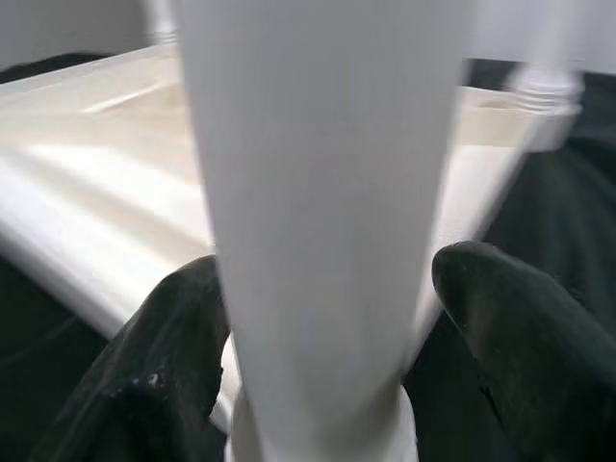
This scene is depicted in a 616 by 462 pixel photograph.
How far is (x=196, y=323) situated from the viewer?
6.8cm

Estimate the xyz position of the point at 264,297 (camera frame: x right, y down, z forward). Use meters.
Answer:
(-0.007, 0.011, 0.061)

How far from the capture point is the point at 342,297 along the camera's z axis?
6.0 centimetres

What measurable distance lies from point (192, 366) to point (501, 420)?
0.06 meters

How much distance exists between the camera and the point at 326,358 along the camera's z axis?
6.4 cm

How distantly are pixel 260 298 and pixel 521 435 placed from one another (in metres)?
0.05

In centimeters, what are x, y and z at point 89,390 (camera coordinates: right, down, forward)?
(-3.2, 2.4, 5.7)

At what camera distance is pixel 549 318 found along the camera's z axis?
0.206ft

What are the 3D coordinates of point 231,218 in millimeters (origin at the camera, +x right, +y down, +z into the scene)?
(-11, -1, 58)

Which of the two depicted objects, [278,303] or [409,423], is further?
[409,423]

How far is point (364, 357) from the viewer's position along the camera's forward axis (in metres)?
0.07

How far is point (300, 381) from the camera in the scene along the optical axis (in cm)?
6.7

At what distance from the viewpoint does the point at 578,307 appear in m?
0.06

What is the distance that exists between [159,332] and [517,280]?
0.06m

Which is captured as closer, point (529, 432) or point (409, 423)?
point (529, 432)

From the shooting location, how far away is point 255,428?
0.08 m

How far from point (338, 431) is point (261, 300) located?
33mm

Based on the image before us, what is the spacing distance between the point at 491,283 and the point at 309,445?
4.8 centimetres

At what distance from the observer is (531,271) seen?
73mm

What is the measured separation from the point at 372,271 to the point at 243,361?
0.03 meters

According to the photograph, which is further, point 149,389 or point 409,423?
point 409,423
